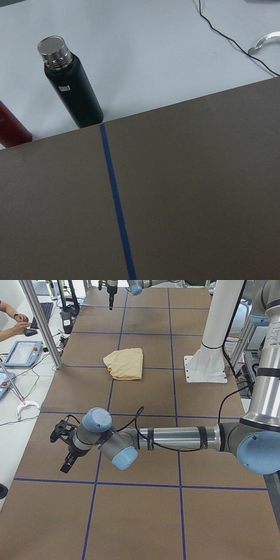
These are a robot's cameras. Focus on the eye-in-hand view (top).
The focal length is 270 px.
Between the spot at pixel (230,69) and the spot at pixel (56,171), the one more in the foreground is the spot at pixel (56,171).
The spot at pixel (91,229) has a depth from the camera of 0.40 metres.
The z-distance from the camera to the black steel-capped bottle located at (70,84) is 0.46 metres.
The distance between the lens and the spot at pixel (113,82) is 0.60 metres.
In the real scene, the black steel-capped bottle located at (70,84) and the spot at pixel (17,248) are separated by 0.27 metres, point to point.
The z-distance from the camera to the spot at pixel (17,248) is 0.41 metres.
